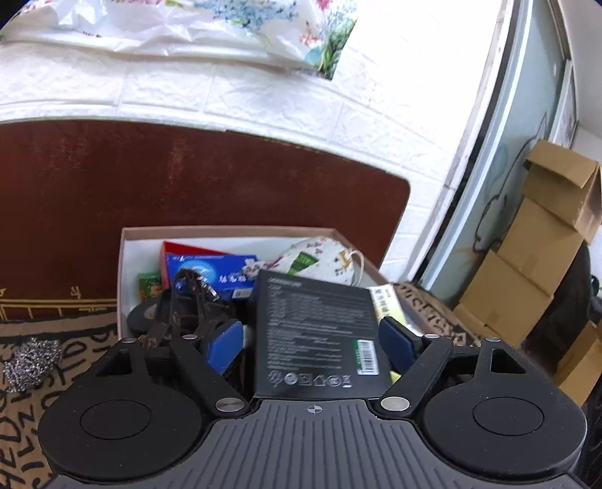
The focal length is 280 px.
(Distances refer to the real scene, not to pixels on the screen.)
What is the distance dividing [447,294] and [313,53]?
105.1cm

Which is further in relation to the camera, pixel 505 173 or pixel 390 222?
pixel 505 173

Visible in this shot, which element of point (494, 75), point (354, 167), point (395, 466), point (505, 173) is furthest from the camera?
point (505, 173)

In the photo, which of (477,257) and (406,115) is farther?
(477,257)

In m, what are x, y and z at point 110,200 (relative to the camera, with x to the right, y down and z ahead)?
(-0.220, -0.060, 0.244)

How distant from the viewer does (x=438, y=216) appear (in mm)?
683

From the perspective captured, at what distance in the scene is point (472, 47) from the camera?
1.462 ft

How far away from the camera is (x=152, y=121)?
0.23m

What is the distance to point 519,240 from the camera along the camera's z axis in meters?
0.90

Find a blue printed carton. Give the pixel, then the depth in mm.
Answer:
(215, 273), 282 mm

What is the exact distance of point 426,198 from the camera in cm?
63.7

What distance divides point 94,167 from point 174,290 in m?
0.16

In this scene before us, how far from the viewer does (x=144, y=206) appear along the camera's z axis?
27.1 centimetres

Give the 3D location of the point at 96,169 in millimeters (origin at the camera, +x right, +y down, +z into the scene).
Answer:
(-225, -89, 219)

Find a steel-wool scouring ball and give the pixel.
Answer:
[31,363]

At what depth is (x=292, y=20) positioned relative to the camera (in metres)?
0.21

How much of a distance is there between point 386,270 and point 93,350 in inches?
25.44

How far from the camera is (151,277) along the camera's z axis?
0.29 meters

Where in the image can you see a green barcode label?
(366,357)

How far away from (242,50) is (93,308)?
1.199ft
